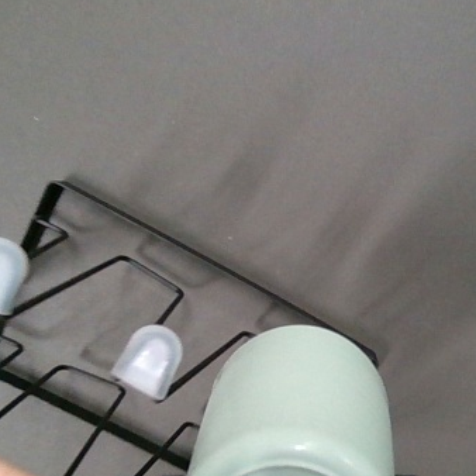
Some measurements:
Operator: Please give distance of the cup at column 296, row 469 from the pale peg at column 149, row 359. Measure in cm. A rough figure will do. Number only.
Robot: 9
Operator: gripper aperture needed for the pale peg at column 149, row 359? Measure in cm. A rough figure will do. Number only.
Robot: 2
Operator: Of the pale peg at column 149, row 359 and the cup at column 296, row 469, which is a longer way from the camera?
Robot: pale peg
